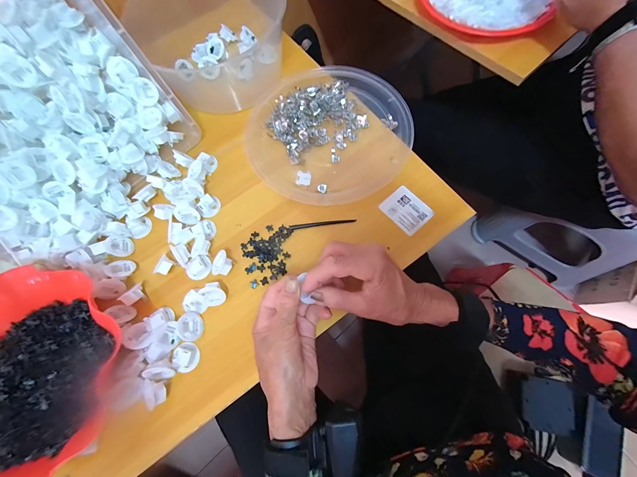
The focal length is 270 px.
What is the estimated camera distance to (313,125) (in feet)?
1.314

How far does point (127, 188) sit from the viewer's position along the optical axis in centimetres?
37.7

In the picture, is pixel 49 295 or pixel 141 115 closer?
pixel 49 295

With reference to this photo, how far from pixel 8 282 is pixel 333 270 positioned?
1.156ft

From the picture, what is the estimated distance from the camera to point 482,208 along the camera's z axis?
30.17 inches

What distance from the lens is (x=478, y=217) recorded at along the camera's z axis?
78.6cm

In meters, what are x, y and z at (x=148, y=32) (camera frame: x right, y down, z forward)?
(-0.253, -0.308, 0.403)

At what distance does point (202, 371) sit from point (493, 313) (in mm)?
323

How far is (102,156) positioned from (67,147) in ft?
0.110

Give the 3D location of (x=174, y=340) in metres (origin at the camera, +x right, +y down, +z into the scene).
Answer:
(-0.172, 0.121, 0.322)

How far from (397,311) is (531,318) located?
5.05 inches

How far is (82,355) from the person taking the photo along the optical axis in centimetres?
30.8

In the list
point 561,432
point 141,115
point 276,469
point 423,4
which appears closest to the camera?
point 276,469

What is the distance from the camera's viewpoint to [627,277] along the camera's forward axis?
593 millimetres

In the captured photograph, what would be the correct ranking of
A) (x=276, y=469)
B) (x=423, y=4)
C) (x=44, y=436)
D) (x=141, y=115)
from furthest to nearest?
1. (x=423, y=4)
2. (x=141, y=115)
3. (x=44, y=436)
4. (x=276, y=469)

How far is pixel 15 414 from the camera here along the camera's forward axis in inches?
10.81

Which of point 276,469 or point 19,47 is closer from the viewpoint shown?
point 276,469

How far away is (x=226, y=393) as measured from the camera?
0.307 metres

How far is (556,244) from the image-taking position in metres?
0.755

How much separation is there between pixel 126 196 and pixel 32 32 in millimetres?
190

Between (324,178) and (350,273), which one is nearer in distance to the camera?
(350,273)

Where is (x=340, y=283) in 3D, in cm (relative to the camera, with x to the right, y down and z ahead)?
(2.5, 5.1, 30.4)

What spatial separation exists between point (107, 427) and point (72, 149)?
328mm
